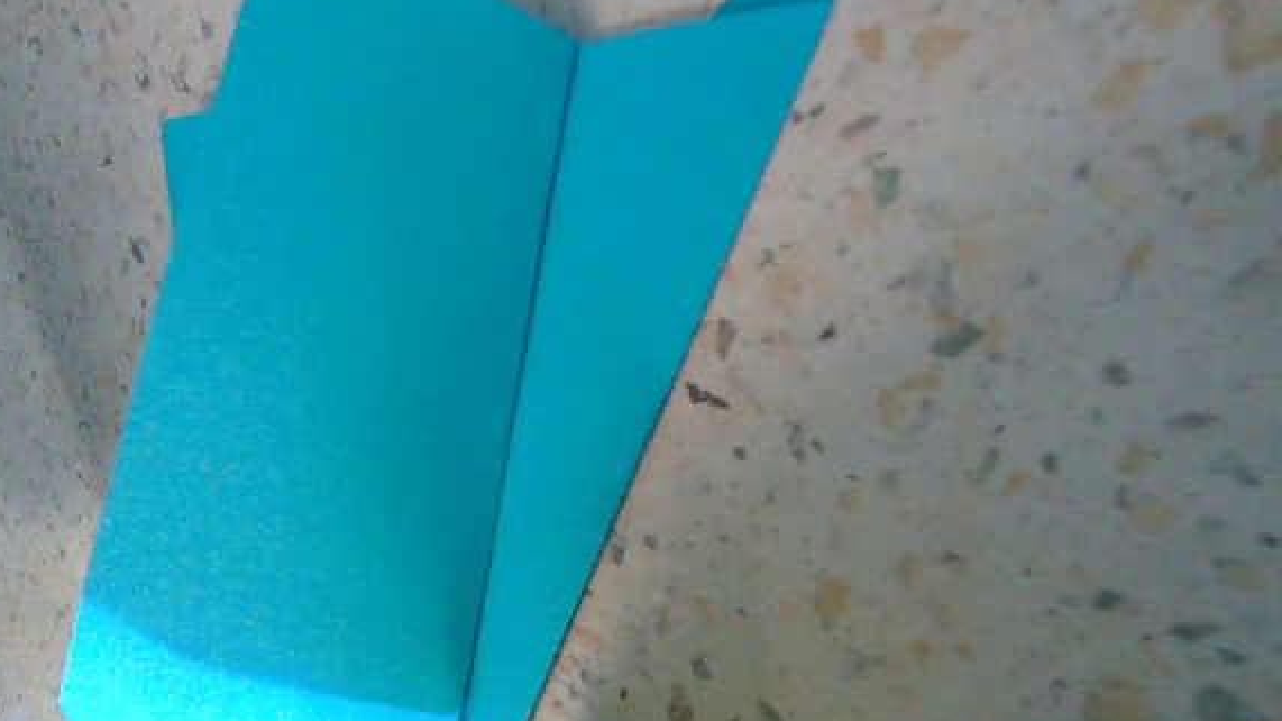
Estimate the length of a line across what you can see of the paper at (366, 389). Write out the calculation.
Actual span ≈ 4.6 cm
Edge pixels: (160, 300), (619, 498)
Span in pixels = √((619 − 160)² + (498 − 300)²) = 500 px
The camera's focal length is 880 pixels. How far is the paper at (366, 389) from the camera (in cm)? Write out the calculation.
Depth = focal length × actual span / span in pixels = 880 × 4.6 / 500 = 8.1 cm
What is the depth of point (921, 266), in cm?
6.0
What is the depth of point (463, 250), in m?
0.081
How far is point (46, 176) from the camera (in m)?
0.162
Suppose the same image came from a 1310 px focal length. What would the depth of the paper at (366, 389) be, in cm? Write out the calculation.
Depth = focal length × actual span / span in pixels = 1310 × 4.6 / 500 = 12.1 cm
